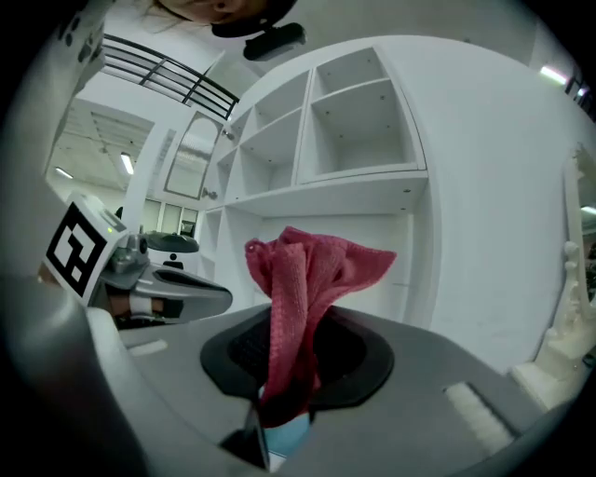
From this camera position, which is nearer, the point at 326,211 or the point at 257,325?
the point at 257,325

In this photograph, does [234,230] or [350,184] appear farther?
[234,230]

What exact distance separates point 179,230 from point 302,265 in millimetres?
7511

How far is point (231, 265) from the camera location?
59.8 centimetres

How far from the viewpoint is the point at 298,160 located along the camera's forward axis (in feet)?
1.09

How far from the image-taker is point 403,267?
35.7cm

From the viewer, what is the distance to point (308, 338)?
0.09 metres

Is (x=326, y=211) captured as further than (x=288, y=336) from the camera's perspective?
Yes

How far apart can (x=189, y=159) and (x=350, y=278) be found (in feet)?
3.07

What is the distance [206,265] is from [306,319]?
830mm

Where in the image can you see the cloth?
(296, 299)

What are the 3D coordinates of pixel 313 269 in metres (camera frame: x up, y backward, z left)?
(-0.024, -0.097, -0.009)

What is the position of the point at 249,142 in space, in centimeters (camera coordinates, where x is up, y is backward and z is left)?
(42.1, -54.3, 23.0)

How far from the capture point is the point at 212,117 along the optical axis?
2.106 ft

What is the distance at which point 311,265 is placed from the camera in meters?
0.10

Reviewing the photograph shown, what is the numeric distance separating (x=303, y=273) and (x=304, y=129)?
0.41 metres

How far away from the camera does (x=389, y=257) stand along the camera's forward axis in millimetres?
110

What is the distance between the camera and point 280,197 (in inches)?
14.51
